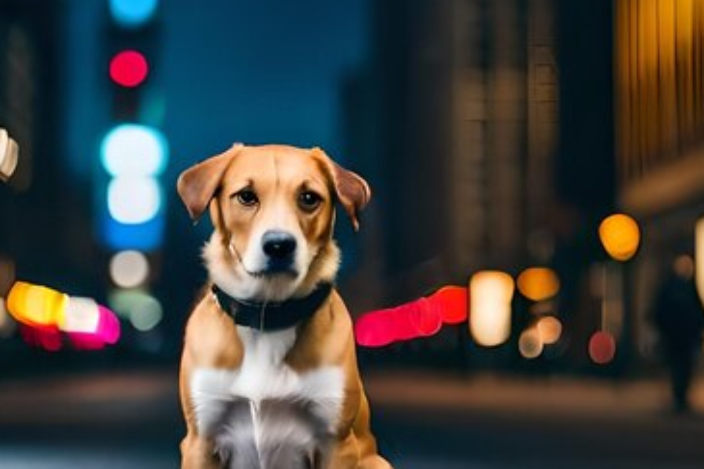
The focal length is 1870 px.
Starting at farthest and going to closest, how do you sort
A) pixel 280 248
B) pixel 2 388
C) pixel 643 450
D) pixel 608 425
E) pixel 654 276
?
pixel 654 276 > pixel 2 388 > pixel 608 425 > pixel 643 450 > pixel 280 248

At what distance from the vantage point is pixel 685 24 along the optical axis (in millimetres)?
52122

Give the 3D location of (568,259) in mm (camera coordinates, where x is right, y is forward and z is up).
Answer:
(8999, 77642, -1044)

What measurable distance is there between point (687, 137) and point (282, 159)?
47.0 meters

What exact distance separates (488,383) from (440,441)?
27658 mm

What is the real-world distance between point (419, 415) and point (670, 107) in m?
30.3

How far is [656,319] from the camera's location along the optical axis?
83.9ft

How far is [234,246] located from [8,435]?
14797 mm

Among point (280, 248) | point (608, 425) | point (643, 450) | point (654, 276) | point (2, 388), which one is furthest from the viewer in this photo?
point (654, 276)

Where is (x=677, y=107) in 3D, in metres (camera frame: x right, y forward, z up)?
(9.31, 53.27, 3.64)

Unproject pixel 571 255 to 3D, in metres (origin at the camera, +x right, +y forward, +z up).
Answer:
(8.86, 75.08, -0.85)

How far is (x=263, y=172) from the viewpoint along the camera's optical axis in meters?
6.14

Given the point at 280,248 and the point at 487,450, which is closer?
the point at 280,248

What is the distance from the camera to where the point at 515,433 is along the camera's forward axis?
20743mm

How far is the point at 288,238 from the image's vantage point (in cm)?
604

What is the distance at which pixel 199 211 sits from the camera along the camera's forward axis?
20.5 ft

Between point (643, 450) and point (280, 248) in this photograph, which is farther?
point (643, 450)

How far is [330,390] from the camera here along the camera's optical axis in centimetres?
617

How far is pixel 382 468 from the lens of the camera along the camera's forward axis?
6.64 metres

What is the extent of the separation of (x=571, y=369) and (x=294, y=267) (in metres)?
47.5

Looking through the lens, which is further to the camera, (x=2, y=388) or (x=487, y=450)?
(x=2, y=388)

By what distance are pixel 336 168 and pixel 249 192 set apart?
1.30ft

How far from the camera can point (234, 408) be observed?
6160 mm
